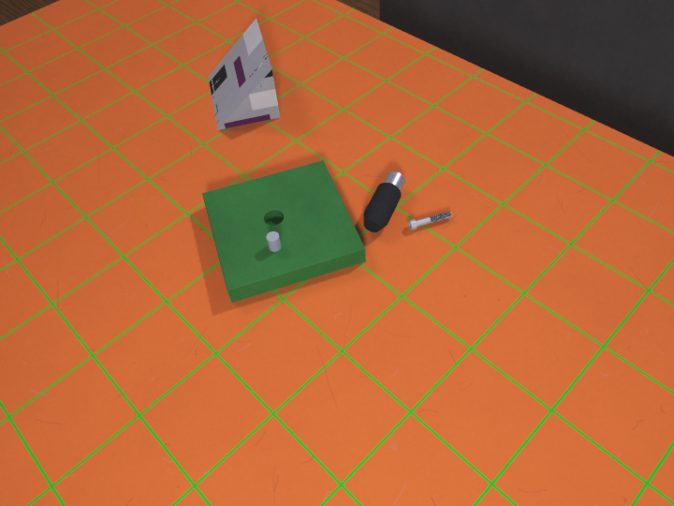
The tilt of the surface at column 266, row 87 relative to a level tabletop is 90°.
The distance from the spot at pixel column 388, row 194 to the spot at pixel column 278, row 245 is 0.074 metres.
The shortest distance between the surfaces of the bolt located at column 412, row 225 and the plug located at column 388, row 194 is 0.010 metres.
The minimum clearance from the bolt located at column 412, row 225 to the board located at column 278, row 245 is 0.033 metres.
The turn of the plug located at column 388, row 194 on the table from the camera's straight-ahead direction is 28°.
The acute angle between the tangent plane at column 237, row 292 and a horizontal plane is 89°.
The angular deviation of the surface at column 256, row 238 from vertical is 90°.
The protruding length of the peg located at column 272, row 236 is 0.009 metres.
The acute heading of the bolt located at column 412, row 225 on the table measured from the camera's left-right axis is 18°.
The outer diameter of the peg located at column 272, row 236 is 0.007 metres.
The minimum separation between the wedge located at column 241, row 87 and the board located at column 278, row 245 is 0.068 metres.
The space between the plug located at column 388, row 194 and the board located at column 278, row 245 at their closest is 0.006 metres.
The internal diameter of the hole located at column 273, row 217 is 0.012 metres.
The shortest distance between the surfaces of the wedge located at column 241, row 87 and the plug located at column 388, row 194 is 0.104 metres.
